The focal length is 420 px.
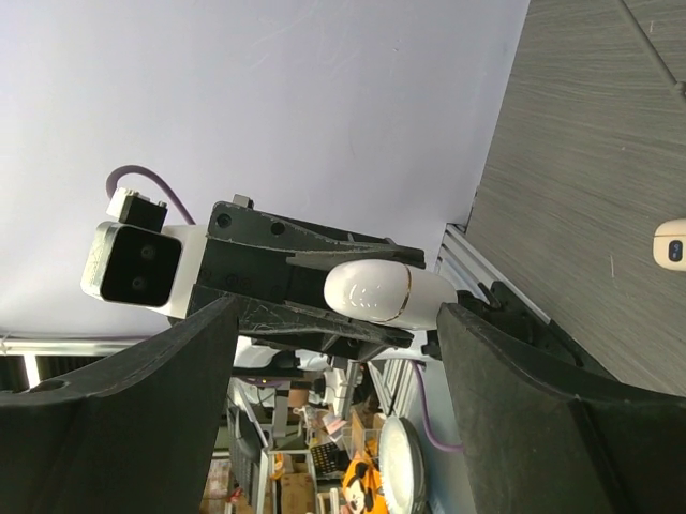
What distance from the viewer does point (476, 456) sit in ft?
0.35

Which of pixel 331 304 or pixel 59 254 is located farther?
pixel 59 254

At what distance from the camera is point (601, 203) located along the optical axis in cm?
46.3

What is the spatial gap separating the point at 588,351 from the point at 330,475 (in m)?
3.21

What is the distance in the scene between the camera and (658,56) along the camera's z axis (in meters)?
0.41

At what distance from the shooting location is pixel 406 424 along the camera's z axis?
876mm

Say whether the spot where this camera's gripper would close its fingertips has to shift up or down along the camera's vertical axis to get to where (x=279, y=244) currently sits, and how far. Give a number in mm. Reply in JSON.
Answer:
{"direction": "up", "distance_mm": 24}

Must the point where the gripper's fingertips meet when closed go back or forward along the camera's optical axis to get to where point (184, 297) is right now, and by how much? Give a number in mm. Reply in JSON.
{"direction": "forward", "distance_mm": 93}

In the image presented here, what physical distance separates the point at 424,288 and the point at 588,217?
421 mm

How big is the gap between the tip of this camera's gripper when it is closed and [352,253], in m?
0.04

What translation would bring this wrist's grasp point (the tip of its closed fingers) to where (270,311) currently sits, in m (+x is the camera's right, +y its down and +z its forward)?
(-0.033, 0.009, 0.055)

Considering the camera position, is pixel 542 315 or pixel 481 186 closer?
pixel 542 315

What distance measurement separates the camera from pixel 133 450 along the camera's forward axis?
0.247 ft

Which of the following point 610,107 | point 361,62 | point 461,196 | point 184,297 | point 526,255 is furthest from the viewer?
point 461,196

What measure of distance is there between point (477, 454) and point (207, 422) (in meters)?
0.07

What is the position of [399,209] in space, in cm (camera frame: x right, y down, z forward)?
(10.4, -9.0, 80.0)

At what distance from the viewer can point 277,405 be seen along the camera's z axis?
0.90m

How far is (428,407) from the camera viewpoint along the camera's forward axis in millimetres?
857

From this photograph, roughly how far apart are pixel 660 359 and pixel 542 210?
0.24 meters

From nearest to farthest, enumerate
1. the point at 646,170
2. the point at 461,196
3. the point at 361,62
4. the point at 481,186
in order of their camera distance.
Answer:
the point at 646,170, the point at 361,62, the point at 481,186, the point at 461,196

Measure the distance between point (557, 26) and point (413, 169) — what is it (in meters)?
0.31

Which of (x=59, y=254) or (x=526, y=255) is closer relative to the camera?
(x=526, y=255)

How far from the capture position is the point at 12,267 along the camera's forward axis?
2.362 ft

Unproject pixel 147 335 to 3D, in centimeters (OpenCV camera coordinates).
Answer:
(-39.3, 15.8, 83.0)

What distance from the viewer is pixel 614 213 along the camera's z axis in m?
0.44

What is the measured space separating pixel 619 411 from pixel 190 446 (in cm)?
9.2

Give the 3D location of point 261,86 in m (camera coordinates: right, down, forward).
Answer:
(-0.133, -0.270, 0.663)
